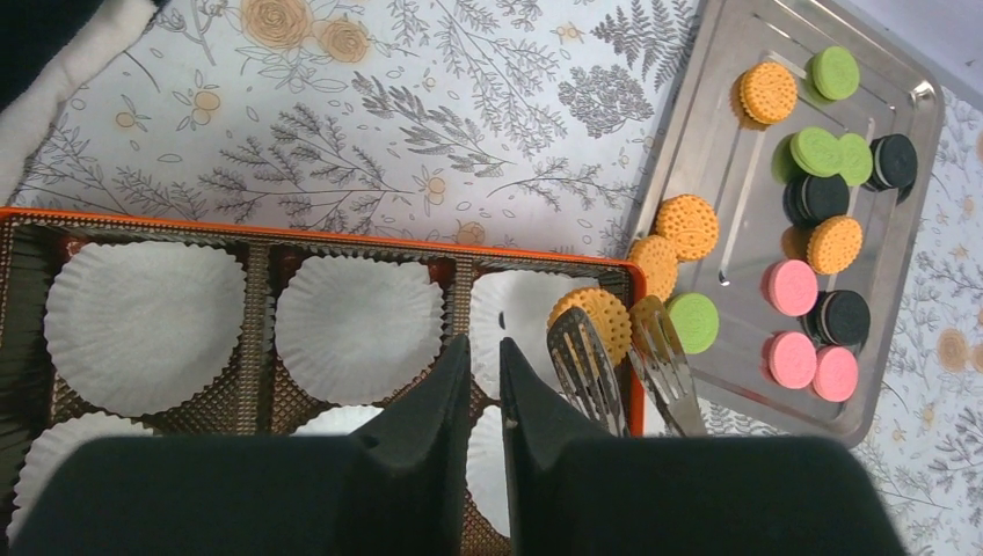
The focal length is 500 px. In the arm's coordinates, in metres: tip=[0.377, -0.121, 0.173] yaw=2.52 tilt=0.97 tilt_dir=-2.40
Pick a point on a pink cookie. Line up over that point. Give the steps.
Pink cookie: at (793, 352)
Where the gripper would land: (413, 331)
Gap right in the image ≈ 0.297 m
Gap up in the image ≈ -0.018 m
Image right, in the arm's axes = (cos(yaw), sin(yaw)) = (cos(2.52), sin(2.52)) = (-0.813, 0.582)
Image up, in the arm's axes = (-sin(yaw), cos(yaw)) = (-0.582, -0.813)
Move = gap right · image right + gap up · image up = 0.297 · (-0.813, 0.582) + (-0.018) · (-0.582, -0.813) = (-0.231, 0.187) m
Goal = tip + move = (0.377, -0.121) + (-0.231, 0.187) = (0.146, 0.066) m
Distance to move = √((-0.231)² + 0.187²) = 0.297 m
Already lined up (within 0.02 m)? 0.297 ≥ 0.02, so no
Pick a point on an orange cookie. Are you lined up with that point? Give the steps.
Orange cookie: at (837, 236)
Where the gripper would land: (413, 331)
Gap right in the image ≈ 0.330 m
Gap up in the image ≈ 0.073 m
Image right, in the arm's axes = (cos(yaw), sin(yaw)) = (cos(2.52), sin(2.52)) = (-0.813, 0.582)
Image up, in the arm's axes = (-sin(yaw), cos(yaw)) = (-0.582, -0.813)
Move = gap right · image right + gap up · image up = 0.330 · (-0.813, 0.582) + 0.073 · (-0.582, -0.813) = (-0.311, 0.133) m
Goal = tip + move = (0.377, -0.121) + (-0.311, 0.133) = (0.066, 0.012) m
Distance to move = √((-0.311)² + 0.133²) = 0.338 m
Lined up (within 0.02 m)? 0.338 ≥ 0.02, so no
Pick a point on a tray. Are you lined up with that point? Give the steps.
Tray: at (725, 161)
Where the gripper would land: (413, 331)
Gap right in the image ≈ 0.242 m
Gap up in the image ≈ 0.130 m
Image right, in the arm's axes = (cos(yaw), sin(yaw)) = (cos(2.52), sin(2.52)) = (-0.813, 0.582)
Image up, in the arm's axes = (-sin(yaw), cos(yaw)) = (-0.582, -0.813)
Move = gap right · image right + gap up · image up = 0.242 · (-0.813, 0.582) + 0.130 · (-0.582, -0.813) = (-0.272, 0.035) m
Goal = tip + move = (0.377, -0.121) + (-0.272, 0.035) = (0.105, -0.086) m
Distance to move = √((-0.272)² + 0.035²) = 0.274 m
Lined up (within 0.02 m)? 0.274 ≥ 0.02, so no
